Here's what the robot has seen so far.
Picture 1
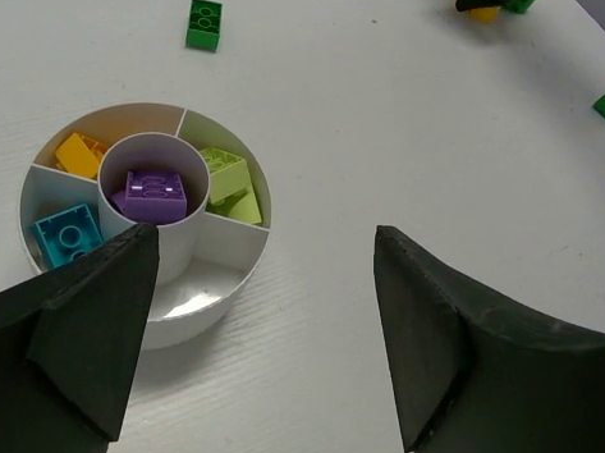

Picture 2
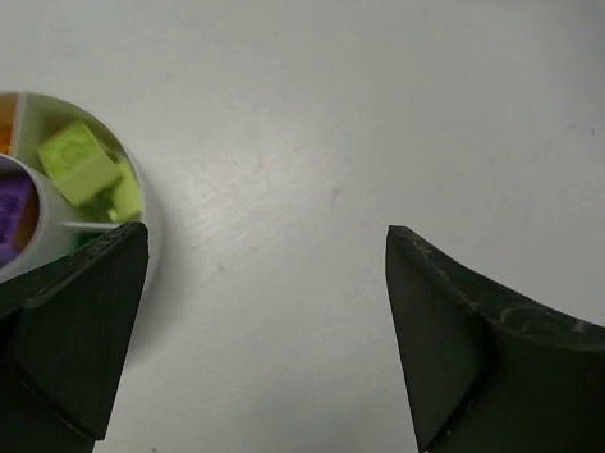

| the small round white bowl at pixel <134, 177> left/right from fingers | left 8 centimetres |
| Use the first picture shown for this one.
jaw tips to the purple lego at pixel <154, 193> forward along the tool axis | 9 centimetres |
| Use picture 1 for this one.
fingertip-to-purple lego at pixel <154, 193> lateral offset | left 7 centimetres |
